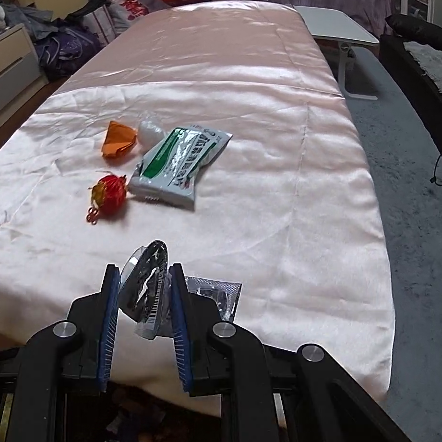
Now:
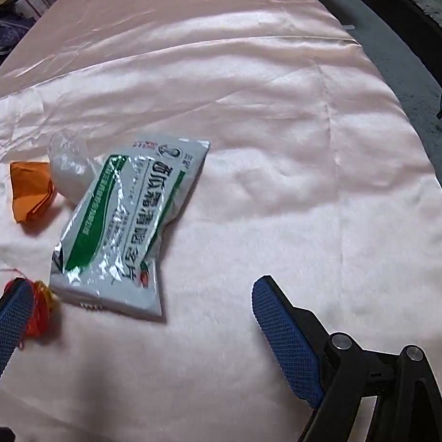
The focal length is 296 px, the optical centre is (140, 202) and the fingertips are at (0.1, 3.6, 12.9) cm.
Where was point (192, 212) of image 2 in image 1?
[216, 164]
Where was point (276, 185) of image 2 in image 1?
[265, 159]
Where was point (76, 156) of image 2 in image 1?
[157, 123]
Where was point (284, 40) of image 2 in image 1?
[292, 89]
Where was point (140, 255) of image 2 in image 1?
[186, 173]
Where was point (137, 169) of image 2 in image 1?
[190, 136]
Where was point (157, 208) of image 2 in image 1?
[199, 154]
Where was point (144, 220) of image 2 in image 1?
[191, 159]
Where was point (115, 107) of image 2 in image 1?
[178, 109]
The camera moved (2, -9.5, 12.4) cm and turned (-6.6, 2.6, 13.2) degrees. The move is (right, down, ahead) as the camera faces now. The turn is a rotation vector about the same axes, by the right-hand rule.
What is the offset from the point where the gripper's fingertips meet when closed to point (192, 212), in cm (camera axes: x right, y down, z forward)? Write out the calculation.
In image 1: (216, 164)
Lens distortion: small
With the camera's turn undone = (216, 164) rotated by (6.6, -2.6, -13.2) degrees = (189, 114)
Parallax in y = 114 - 212 = -98 px
Pixels from centre = 114 - 202 = -88 px
Depth = (focal length * move down - pixels from centre * move ahead) / parallax = (296 * (-9.5) - (-88) * 12.4) / (-98) = (-2812 - (-1091.2)) / (-98) = -1720.8 / (-98) = 17.6 cm
Right of the camera = (x - centre x) * depth / focal length = (192 - 140) * 17.6 / 296 = 3.1 cm
Down from the camera = (y - centre y) * depth / focal length = (212 - 202) * 17.6 / 296 = 0.6 cm
From the fingertips = (right, down, depth) - fingertips = (3.1, 0.6, 17.6) - (0.1, 3.6, 12.9) = (3.0, -3.0, 4.7) cm
Would the fingertips close on that exact spot? no
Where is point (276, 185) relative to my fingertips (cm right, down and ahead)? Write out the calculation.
In image 1: (265, 159)
Lens distortion: too large to triangulate
Depth ≈ 16.0 cm
Right of the camera ≈ 8.0 cm
Down from the camera ≈ -1.0 cm
From the fingertips = (right, down, depth) - fingertips = (8.0, -1.0, 16.0) - (0.1, 3.6, 12.9) = (7.9, -4.6, 3.1) cm
Would the fingertips close on that exact spot? no
